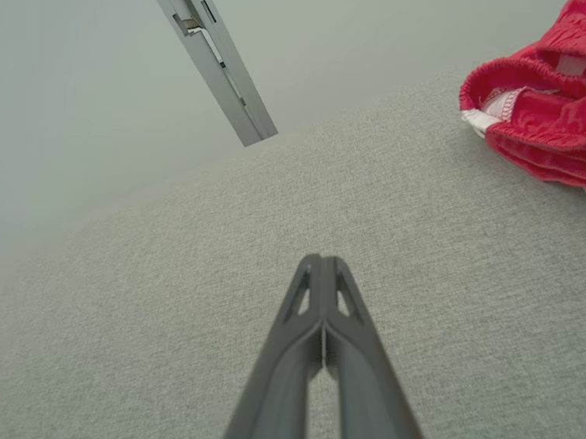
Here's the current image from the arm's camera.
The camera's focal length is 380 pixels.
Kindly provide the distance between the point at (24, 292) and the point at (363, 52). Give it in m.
About 0.596 meters
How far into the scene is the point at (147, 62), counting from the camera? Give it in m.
About 0.683 meters
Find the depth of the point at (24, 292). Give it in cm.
About 39.5 centimeters
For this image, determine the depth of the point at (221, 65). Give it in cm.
About 69.2 centimeters
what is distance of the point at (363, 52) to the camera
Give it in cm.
About 66.2 centimeters
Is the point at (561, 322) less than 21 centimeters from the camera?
Yes
